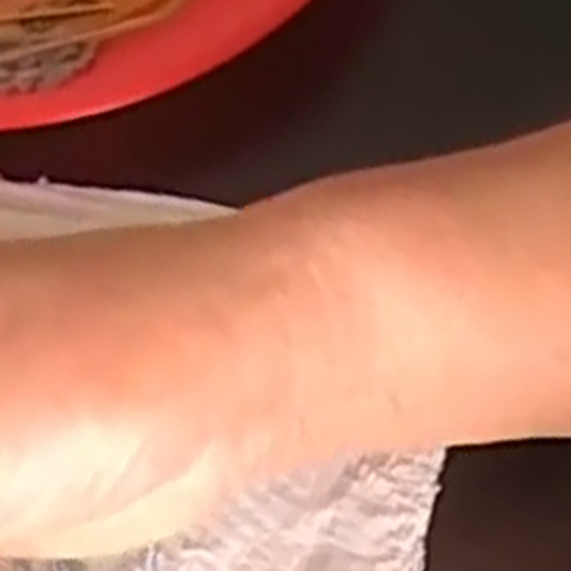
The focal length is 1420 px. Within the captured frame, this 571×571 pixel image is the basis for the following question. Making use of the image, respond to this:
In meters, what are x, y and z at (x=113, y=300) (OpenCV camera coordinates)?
(-0.029, 0.002, 0.239)

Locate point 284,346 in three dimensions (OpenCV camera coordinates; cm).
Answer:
(0.0, 1.1, 25.7)

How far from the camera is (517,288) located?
0.28m

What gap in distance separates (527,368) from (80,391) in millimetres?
106

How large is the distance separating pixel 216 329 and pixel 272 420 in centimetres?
2.6

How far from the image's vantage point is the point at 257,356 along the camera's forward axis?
0.832 feet

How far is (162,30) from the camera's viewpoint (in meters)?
0.45

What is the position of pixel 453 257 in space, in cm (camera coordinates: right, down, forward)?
(3.3, -0.6, 27.9)

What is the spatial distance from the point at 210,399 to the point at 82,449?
0.03m

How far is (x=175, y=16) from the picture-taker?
1.480 ft

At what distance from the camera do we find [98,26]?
0.45m

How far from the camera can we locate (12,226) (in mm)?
408

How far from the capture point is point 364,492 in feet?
1.13

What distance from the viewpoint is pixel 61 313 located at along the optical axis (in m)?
0.23

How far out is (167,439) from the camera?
244 millimetres

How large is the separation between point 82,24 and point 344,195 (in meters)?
0.21
